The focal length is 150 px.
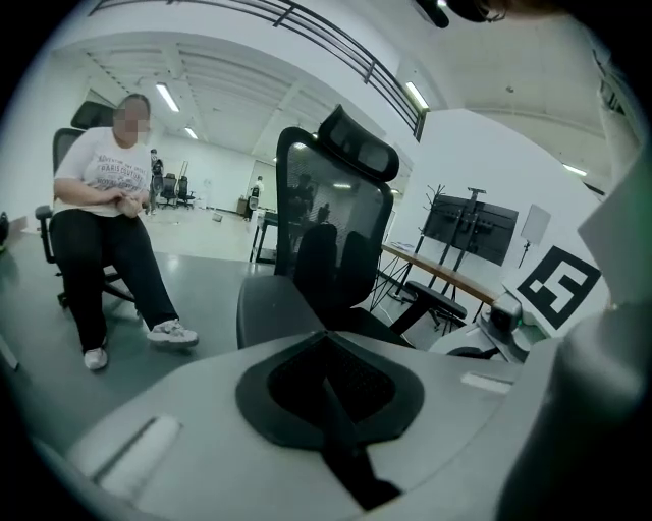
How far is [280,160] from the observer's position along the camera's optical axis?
1.128 feet

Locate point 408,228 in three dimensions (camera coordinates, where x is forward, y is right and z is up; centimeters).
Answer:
(254.2, 147.0, 50.7)

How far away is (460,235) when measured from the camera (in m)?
1.560

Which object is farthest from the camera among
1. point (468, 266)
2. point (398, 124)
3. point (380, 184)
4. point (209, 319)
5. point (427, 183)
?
point (427, 183)

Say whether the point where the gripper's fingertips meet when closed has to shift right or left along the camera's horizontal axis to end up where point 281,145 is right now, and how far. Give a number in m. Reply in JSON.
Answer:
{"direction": "left", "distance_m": 0.123}

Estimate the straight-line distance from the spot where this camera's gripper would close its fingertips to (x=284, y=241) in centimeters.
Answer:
31.3

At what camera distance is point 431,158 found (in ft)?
7.116

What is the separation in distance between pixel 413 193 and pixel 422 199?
9.27 inches

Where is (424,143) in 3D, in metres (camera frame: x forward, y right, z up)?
(2.266, 1.897, 2.185)

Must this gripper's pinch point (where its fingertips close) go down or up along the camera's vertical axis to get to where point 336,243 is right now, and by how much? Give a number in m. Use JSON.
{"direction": "up", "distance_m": 0.095}

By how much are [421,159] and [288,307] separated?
3.424m

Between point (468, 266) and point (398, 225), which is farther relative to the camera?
point (398, 225)

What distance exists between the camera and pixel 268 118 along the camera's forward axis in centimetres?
250.5

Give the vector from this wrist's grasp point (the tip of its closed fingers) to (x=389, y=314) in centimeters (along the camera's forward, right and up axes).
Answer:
(147.1, 70.2, -60.3)

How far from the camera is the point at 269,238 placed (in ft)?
11.829

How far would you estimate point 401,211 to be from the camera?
2.669m

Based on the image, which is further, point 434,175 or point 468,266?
point 434,175

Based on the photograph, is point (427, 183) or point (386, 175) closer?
point (386, 175)

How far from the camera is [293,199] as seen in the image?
38.6 centimetres

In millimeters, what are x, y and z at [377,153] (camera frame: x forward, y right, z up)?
(488, 189, 384)

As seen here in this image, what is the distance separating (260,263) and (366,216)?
162.9 centimetres

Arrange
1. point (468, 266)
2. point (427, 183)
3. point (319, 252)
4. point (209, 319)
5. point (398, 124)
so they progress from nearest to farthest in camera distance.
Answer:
1. point (319, 252)
2. point (209, 319)
3. point (468, 266)
4. point (398, 124)
5. point (427, 183)

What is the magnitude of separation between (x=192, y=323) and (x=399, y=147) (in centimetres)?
336.6

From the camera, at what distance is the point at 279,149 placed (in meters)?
0.337

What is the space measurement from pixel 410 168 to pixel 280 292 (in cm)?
360.1

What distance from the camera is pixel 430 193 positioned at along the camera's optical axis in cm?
221.0

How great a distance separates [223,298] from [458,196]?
10.408 feet
